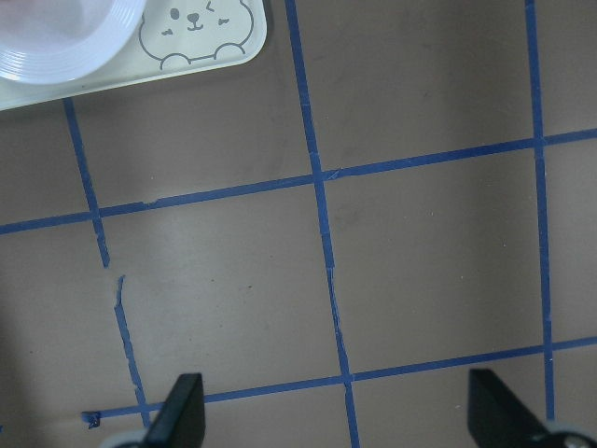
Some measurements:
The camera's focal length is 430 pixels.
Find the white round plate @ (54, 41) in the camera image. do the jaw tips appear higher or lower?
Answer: lower
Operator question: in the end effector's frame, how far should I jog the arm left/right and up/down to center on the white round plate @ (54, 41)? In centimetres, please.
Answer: 25.9 cm left, then 21.5 cm up
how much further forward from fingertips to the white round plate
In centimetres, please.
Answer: around 29.1 cm
